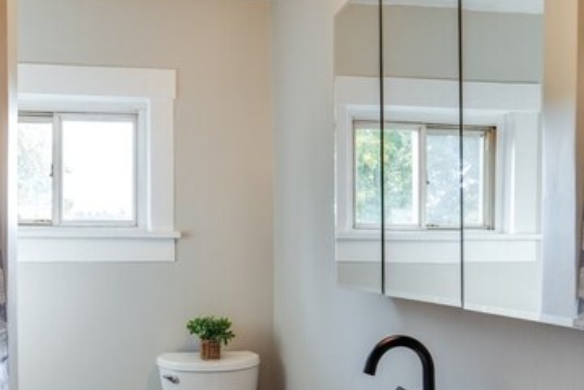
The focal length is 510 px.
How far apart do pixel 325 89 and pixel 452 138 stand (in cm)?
70

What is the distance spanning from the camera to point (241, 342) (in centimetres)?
228

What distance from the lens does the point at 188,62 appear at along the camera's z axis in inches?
92.0

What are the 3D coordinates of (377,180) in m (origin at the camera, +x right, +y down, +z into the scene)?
(0.22, -0.03, 1.39)

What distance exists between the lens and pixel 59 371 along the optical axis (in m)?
2.06

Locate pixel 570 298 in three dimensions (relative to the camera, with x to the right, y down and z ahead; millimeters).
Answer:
(391, 151, 779)

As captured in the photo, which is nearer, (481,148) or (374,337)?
(481,148)

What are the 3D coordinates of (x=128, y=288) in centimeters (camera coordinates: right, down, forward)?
(-73, 42, 217)

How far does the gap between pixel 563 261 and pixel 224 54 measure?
1.89 meters

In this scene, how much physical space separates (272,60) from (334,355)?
1383mm

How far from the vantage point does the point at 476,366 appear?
1.04 metres

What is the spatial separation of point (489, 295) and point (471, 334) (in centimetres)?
14

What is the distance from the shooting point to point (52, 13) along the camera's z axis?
2187mm

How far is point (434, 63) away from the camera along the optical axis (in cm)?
120

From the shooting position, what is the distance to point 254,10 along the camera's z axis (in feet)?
8.02

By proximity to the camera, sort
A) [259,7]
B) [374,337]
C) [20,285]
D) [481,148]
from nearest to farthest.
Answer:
[481,148] → [374,337] → [20,285] → [259,7]

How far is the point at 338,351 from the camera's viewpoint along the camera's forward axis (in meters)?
1.65

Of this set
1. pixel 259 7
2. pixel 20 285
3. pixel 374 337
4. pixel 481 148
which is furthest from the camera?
pixel 259 7

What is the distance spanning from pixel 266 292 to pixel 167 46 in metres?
1.22

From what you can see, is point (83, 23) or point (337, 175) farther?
point (83, 23)

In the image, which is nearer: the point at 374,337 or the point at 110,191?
the point at 374,337

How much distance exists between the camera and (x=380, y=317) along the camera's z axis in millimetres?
1407

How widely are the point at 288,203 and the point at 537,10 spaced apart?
1.36 meters
